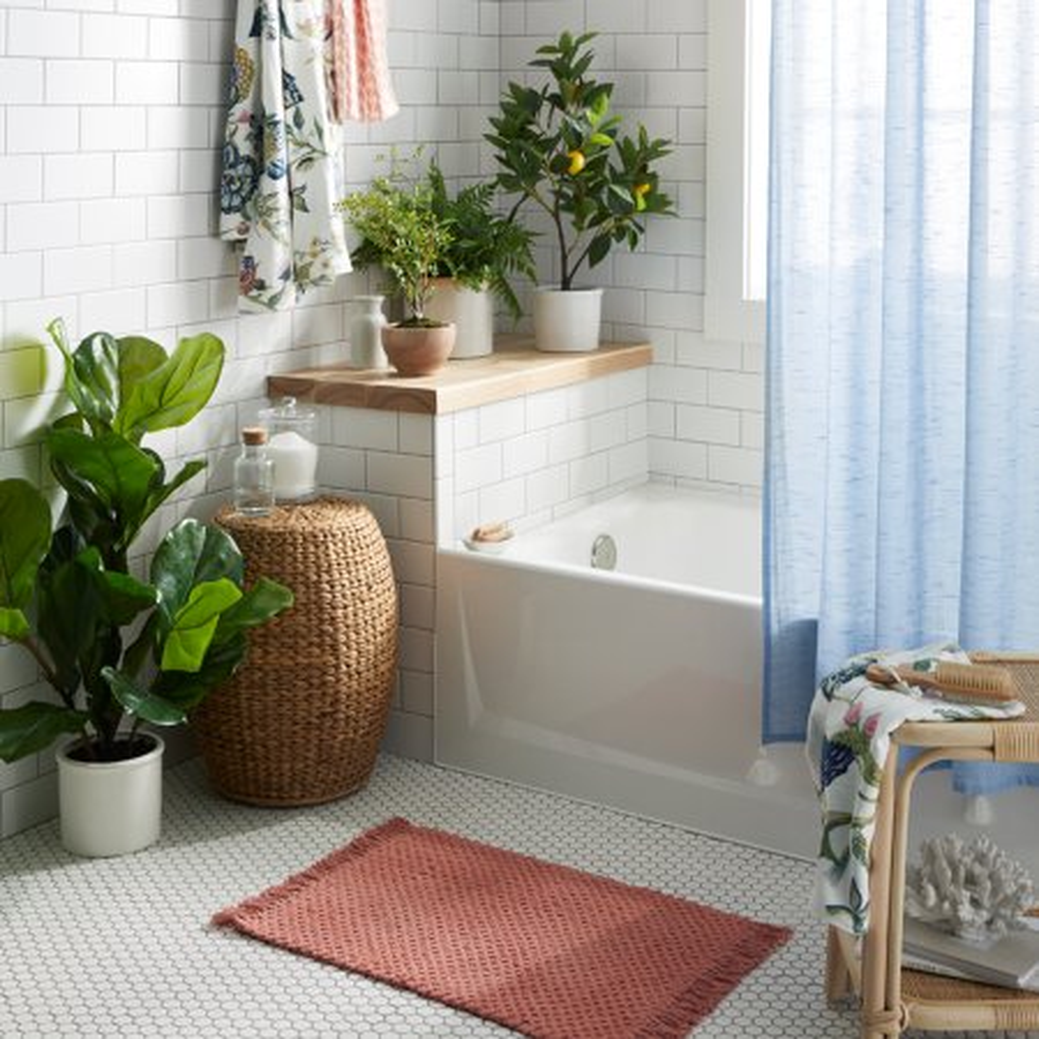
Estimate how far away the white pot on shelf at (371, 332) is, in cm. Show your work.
Edges: (367, 295), (370, 370)
Actual size across the view ≈ 17.5 cm
Apparent size = √((370 − 367)² + (370 − 295)²) = 75 px
Focal length ≈ 1830 px
Distance = focal length × actual size ÷ apparent size = 1830 × 17.5 ÷ 75 = 427.0 cm
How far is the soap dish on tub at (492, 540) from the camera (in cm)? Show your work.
Edges: (463, 541), (514, 536)
Actual size across the view ≈ 11.3 cm
Apparent size = √((514 − 463)² + (541 − 536)²) = 51 px
Distance = focal length × actual size ÷ apparent size = 1830 × 11.3 ÷ 51 = 405.5 cm
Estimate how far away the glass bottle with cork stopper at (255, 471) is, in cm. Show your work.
Edges: (253, 426), (253, 516)
Actual size across the view ≈ 19.1 cm
Apparent size = 516 − 426 = 90 px
Distance = focal length × actual size ÷ apparent size = 1830 × 19.1 ÷ 90 = 388.4 cm
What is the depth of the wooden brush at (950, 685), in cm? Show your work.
Edges: (865, 674), (1015, 686)
Actual size across the view ≈ 22.7 cm
Apparent size = √((1015 − 865)² + (686 − 674)²) = 150 px
Distance = focal length × actual size ÷ apparent size = 1830 × 22.7 ÷ 150 = 276.9 cm
